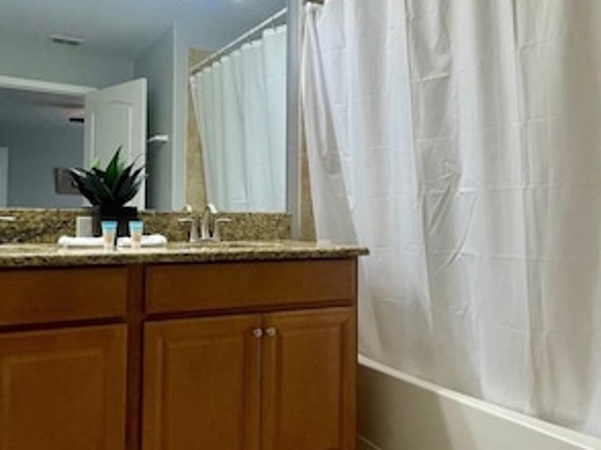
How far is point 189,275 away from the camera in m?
1.44

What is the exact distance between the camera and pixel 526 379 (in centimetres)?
157

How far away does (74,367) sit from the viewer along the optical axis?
4.13 ft

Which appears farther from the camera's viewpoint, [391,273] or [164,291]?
[391,273]

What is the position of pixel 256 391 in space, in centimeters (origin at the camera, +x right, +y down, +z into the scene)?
(-14, 49, 155)

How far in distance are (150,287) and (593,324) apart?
1.15 meters

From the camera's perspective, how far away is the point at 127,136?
1.96 m

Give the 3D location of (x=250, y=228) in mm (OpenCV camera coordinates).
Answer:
(-231, 7, 2249)

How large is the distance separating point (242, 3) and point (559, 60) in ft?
4.52

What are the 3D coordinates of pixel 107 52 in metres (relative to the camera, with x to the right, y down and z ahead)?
(-0.76, -0.67, 1.92)

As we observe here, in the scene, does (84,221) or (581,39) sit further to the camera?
(84,221)

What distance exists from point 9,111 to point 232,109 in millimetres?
905

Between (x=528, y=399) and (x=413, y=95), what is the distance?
1013 mm

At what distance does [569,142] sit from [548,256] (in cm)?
31

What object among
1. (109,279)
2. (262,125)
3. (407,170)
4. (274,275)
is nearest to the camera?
(109,279)

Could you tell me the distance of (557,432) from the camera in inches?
57.3

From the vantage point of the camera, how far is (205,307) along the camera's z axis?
147cm

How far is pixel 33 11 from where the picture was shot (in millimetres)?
1793

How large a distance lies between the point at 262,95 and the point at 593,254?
1.46 metres

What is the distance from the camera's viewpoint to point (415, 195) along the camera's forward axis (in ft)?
6.11

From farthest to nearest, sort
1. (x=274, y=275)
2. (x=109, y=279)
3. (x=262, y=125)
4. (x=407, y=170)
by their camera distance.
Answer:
(x=262, y=125), (x=407, y=170), (x=274, y=275), (x=109, y=279)

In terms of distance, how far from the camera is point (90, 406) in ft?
4.20

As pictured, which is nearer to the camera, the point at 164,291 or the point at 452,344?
the point at 164,291
